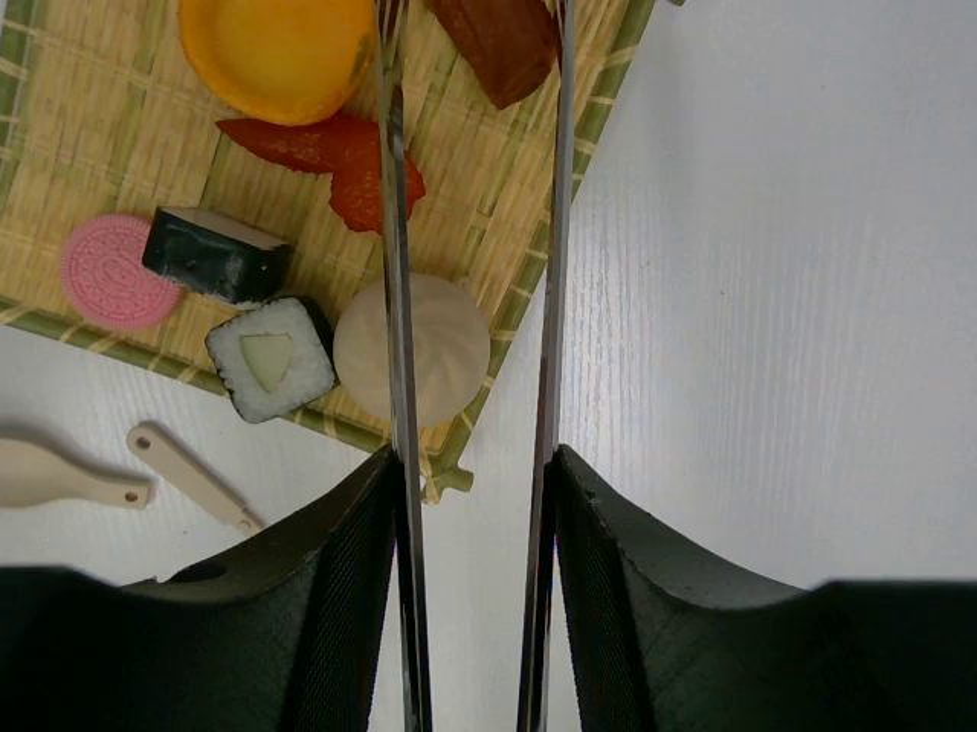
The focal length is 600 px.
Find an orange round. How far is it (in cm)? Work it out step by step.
Position in the image: (286, 61)
Edge pixels: (190, 62), (368, 62)
Size in the image = 368 - 190 = 178 px
Real size ≈ 6.0 cm
Depth = focal length · real size / size in the image = 600 · 6.0 / 178 = 20.2 cm
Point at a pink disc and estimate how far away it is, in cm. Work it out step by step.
Position in the image: (119, 296)
Edge pixels: (88, 222), (141, 327)
Size in the image = √((141 - 88)² + (327 - 222)²) = 118 px
Real size ≈ 4.3 cm
Depth = focal length · real size / size in the image = 600 · 4.3 / 118 = 21.9 cm
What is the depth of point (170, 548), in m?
0.277
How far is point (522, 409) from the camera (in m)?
0.267
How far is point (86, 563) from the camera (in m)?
0.277
